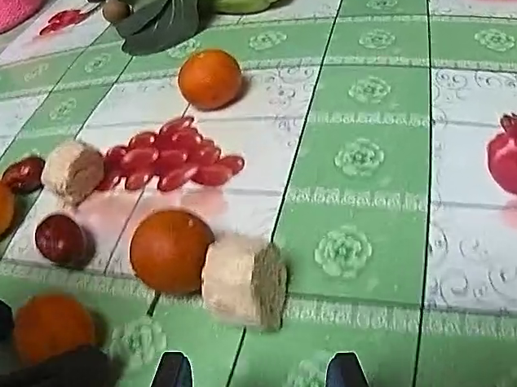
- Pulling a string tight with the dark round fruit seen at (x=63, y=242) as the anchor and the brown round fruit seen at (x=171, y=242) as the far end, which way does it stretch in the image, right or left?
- right
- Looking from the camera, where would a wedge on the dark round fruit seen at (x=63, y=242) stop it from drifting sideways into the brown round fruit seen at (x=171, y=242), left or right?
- right
